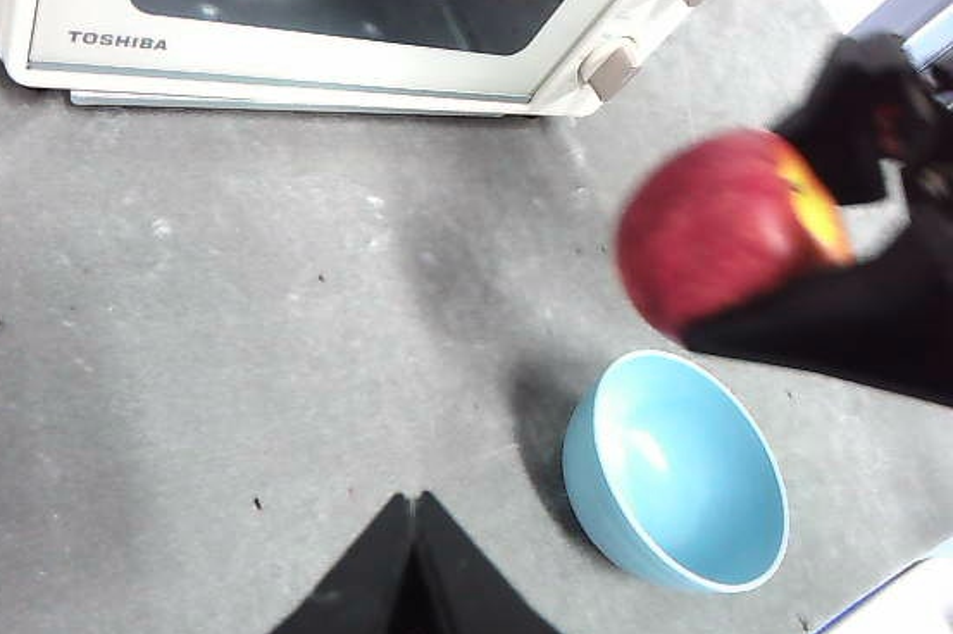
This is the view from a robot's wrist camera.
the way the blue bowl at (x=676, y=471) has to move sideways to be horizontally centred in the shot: left.
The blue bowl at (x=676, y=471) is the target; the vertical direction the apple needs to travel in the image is down.
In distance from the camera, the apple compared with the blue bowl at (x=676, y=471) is closer.
